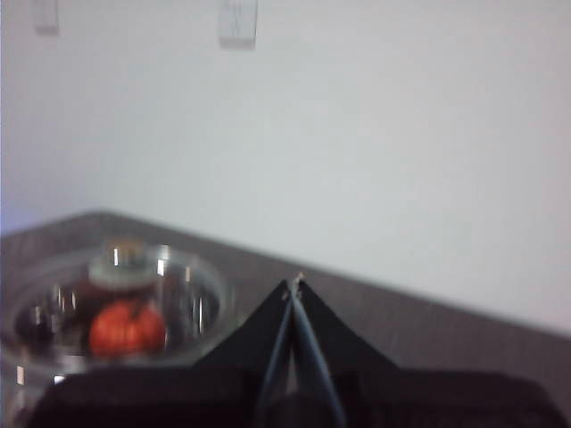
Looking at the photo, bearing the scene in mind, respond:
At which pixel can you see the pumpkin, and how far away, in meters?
(126, 329), 0.450 meters

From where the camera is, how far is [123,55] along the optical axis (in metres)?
0.962

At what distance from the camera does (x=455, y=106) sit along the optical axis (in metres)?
0.716

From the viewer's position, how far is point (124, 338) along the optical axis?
0.443 m

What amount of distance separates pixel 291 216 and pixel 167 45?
475 mm

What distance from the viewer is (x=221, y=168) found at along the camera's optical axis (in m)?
0.947

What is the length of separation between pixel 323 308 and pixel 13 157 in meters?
1.386

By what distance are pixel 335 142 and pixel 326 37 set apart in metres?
0.198

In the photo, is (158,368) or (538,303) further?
(538,303)

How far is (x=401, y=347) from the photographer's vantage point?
0.640m

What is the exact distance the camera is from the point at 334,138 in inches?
32.35

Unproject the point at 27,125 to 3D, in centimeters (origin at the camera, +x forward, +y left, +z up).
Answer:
(114.0, 74.9, 24.7)

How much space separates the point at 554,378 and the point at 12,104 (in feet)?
4.638

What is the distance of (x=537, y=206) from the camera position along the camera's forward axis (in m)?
0.708

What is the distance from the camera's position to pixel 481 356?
2.095ft

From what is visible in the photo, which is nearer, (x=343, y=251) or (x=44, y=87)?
(x=343, y=251)

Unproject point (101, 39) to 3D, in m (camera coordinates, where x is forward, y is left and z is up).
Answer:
(0.973, 0.460, 0.417)

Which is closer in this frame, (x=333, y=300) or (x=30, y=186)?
(x=333, y=300)
